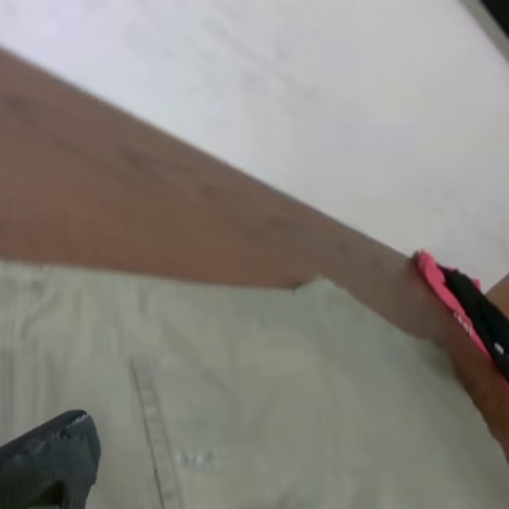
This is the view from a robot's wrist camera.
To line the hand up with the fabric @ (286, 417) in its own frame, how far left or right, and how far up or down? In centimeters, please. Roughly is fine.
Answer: left 3, down 20
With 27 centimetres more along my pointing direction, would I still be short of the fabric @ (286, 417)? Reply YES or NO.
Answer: NO
